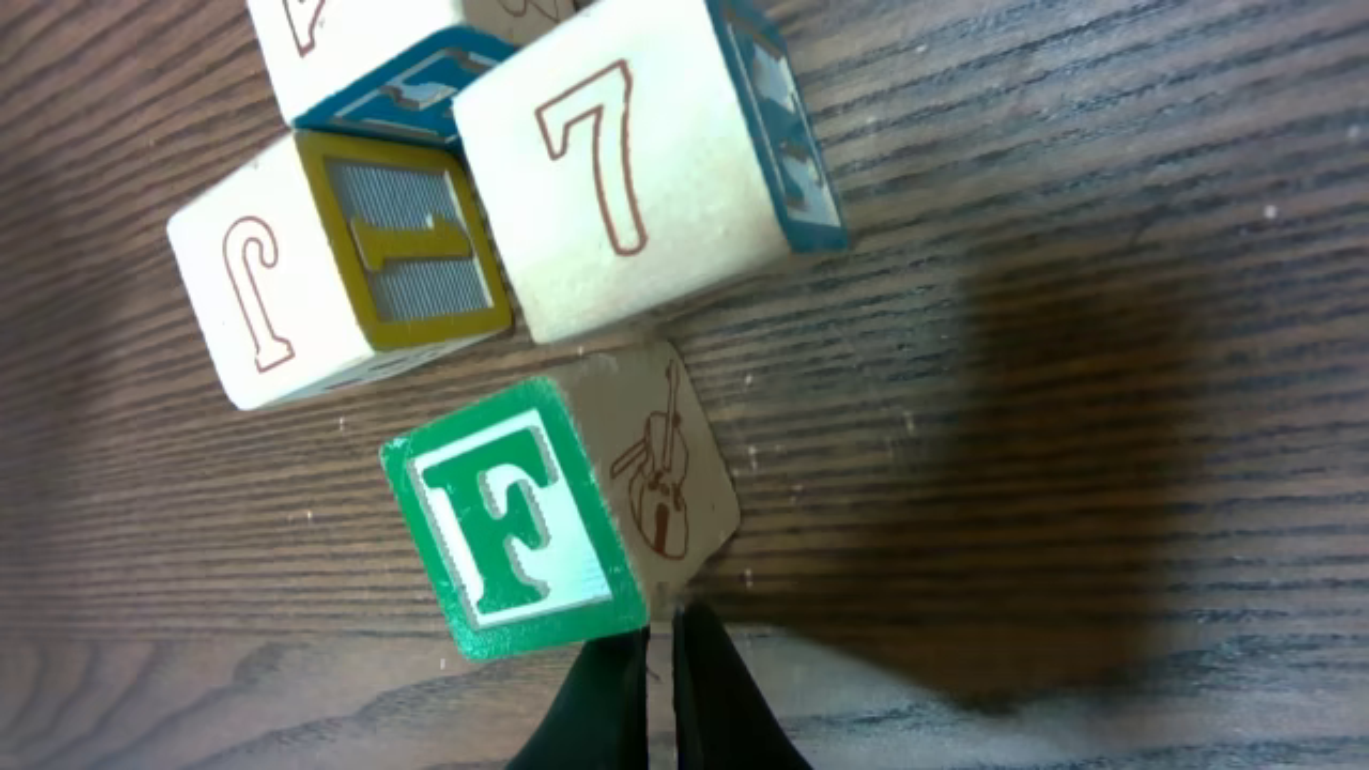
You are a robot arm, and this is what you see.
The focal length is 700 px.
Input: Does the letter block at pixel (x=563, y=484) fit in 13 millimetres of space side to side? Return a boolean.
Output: false
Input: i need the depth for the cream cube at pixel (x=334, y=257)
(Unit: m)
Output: 0.085 metres
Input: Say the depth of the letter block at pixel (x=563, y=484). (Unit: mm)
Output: 76 millimetres
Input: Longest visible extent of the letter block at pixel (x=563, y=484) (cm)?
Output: 4.1 centimetres
